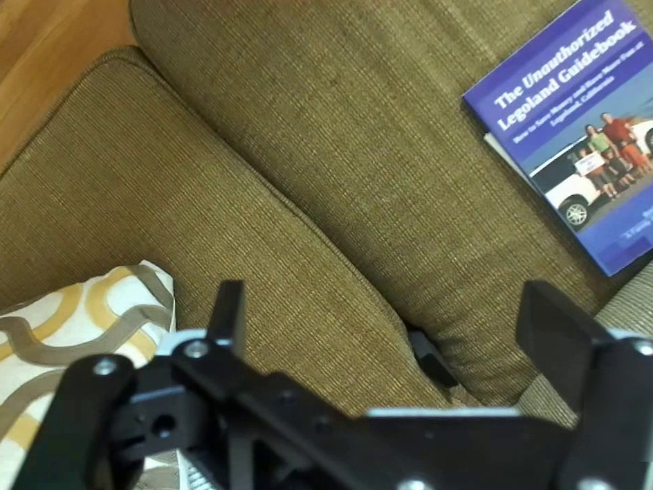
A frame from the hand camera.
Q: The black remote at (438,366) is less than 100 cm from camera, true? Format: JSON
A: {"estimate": true}
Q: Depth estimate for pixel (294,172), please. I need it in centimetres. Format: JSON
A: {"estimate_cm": 54.9}
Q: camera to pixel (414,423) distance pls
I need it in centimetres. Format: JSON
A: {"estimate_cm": 9.6}
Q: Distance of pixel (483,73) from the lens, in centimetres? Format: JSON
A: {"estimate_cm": 51.2}
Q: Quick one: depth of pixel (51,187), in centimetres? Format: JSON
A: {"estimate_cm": 56.5}
